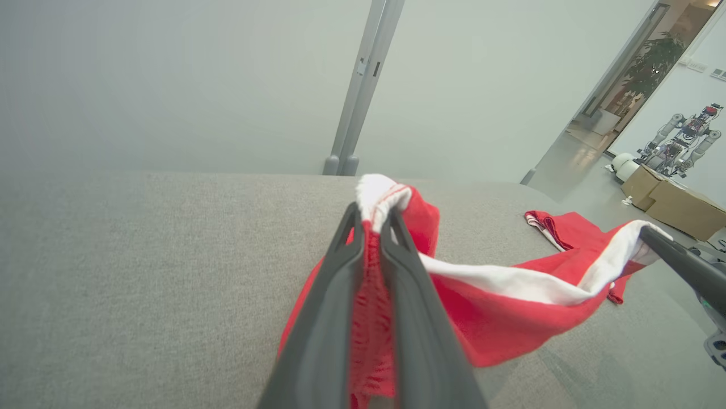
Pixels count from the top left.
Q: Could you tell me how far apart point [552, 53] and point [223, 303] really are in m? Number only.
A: 1.122
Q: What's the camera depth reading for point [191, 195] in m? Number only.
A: 0.327
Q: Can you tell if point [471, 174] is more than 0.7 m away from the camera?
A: Yes.
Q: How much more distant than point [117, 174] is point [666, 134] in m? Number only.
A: 2.415
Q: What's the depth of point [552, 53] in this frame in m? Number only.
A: 0.875
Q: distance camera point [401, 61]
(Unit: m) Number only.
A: 0.690
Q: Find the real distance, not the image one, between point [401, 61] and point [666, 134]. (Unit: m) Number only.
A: 3.714
